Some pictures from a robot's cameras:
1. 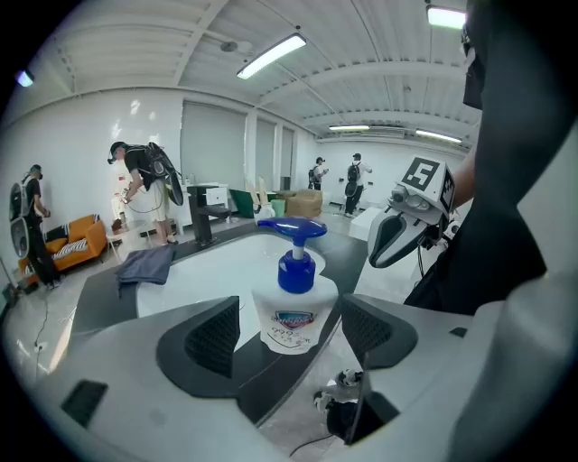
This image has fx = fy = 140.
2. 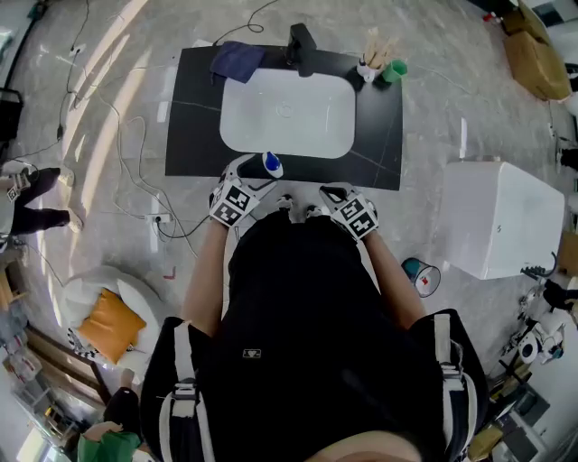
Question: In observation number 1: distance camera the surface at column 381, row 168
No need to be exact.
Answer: 11 ft.

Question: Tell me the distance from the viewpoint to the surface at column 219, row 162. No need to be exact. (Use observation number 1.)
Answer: 9 ft.

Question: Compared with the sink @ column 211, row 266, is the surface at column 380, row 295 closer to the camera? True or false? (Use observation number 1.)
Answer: False.

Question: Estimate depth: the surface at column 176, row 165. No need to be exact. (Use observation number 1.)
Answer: 7 ft.

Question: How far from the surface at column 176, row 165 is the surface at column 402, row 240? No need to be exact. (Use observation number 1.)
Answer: 11 ft.

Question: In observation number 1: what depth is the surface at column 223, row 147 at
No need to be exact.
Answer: 9 ft.

